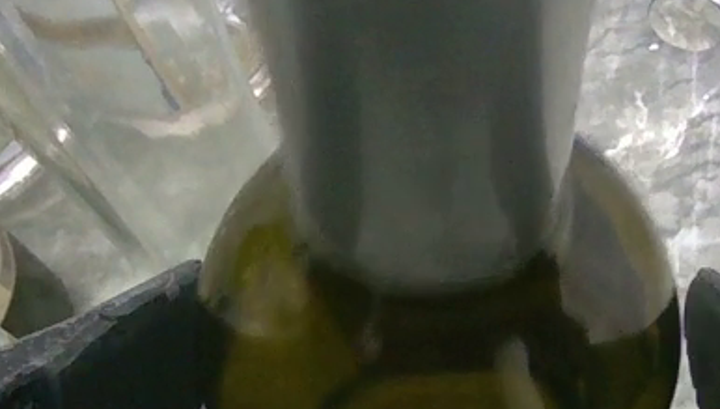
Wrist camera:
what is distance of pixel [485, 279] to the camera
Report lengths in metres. approximately 0.106 metres
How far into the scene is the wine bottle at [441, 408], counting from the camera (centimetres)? approximately 10.9 centimetres
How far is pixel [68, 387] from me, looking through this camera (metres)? approximately 0.103 metres
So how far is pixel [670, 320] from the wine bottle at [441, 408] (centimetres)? approximately 4.4 centimetres
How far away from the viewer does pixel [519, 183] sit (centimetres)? approximately 9.2 centimetres
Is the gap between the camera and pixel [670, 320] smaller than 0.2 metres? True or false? true
